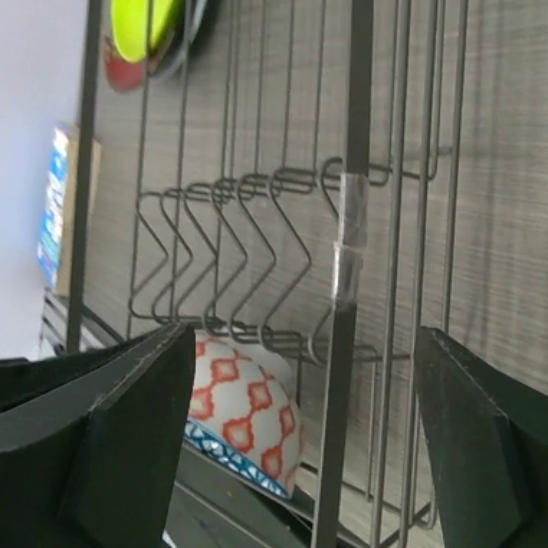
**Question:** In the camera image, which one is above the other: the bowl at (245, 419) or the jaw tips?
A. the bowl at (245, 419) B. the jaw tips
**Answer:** B

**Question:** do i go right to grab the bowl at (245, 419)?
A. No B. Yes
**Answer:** A

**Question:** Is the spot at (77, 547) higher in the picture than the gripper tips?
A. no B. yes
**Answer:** A

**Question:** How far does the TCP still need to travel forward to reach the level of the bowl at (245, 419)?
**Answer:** 26 mm

